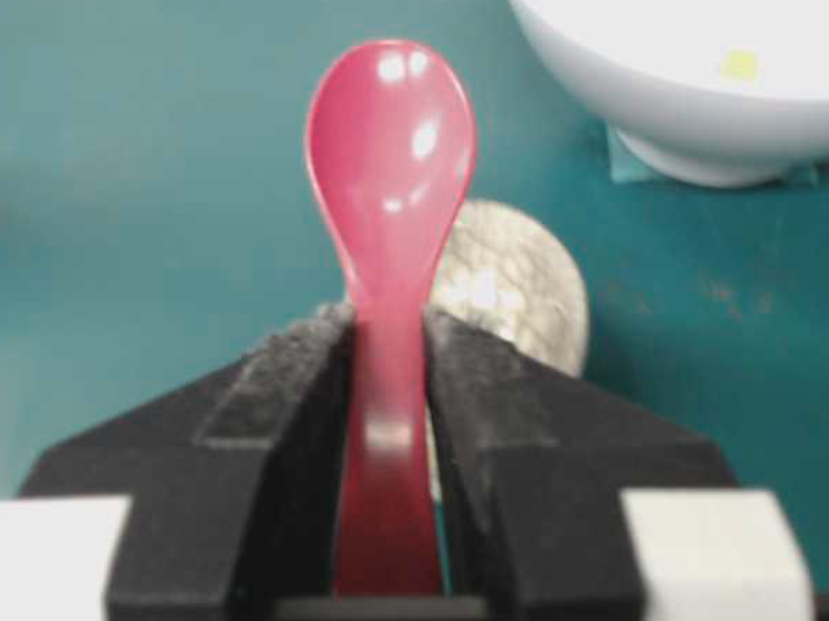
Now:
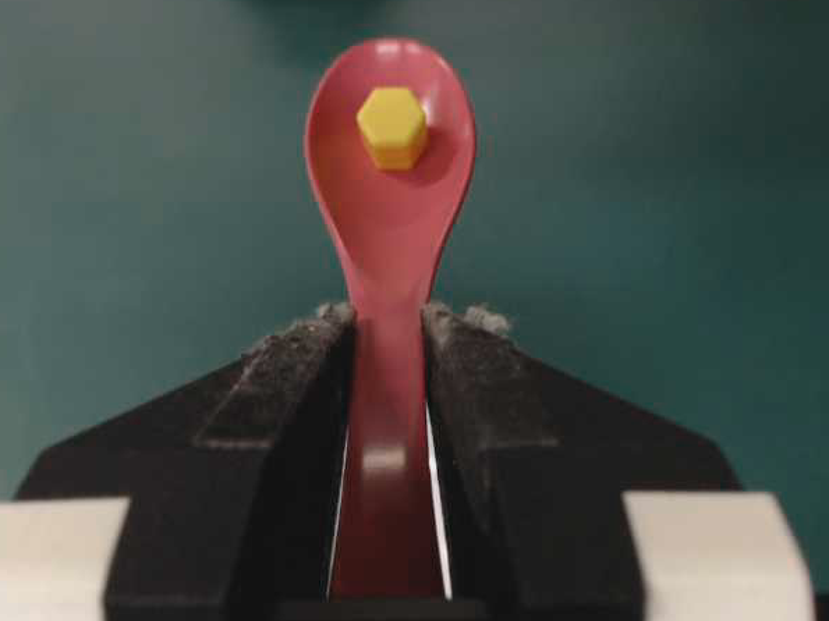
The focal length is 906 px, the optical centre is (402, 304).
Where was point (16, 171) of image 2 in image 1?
out of view
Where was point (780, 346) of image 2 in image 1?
out of view
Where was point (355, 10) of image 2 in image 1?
out of view
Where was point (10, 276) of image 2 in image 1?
out of view
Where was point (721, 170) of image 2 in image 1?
out of view
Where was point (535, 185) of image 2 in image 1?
out of view
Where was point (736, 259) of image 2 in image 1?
out of view
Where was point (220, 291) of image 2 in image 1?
out of view
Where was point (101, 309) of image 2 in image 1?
out of view
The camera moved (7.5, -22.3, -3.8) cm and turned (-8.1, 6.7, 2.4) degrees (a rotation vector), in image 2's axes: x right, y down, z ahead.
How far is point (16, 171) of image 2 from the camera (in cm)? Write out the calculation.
Match in image 1: out of view, so can't triangulate
Depth: about 45.9 cm
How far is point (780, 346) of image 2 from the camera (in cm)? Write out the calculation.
Match in image 1: out of view, so can't triangulate
Depth: about 41.6 cm
